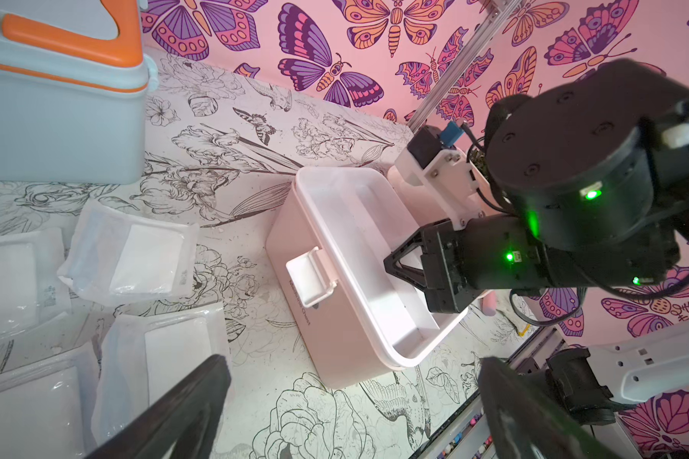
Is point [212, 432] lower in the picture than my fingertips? yes
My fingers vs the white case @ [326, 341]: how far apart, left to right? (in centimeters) left: 3.2cm
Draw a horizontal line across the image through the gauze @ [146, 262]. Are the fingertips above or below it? below
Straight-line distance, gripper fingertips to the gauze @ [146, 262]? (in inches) roughly 11.3in
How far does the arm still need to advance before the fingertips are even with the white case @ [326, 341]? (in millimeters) roughly 136mm
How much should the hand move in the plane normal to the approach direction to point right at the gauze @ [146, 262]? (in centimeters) left: 22.2cm; down: 7.0cm
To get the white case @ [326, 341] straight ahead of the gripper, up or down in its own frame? down
